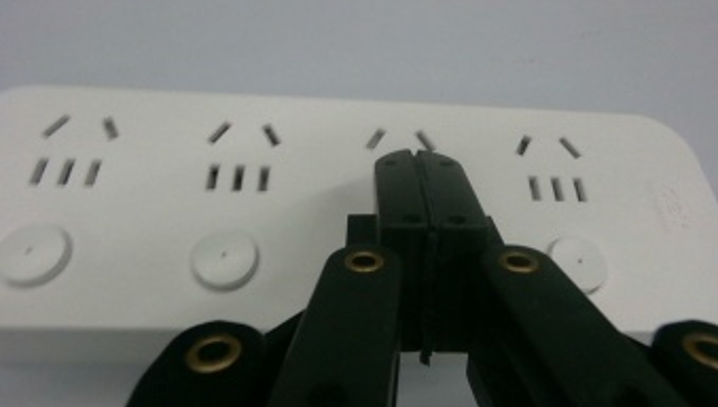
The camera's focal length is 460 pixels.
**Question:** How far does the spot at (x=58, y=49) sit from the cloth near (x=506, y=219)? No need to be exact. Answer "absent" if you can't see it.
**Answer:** absent

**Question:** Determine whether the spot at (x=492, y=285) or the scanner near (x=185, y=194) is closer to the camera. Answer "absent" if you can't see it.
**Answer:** absent

**Question:** Who is nearer to the camera, the spot at (x=102, y=372) or the spot at (x=505, y=372)?
**Answer:** the spot at (x=505, y=372)

**Question:** At which pixel can you see a power strip, and how far away, in mm? Answer "absent" if you can't see it.
**Answer:** (x=250, y=213), 113 mm

**Question:** What's the depth of the spot at (x=581, y=119) in this frame? No need to be exact.
**Answer:** 136 mm

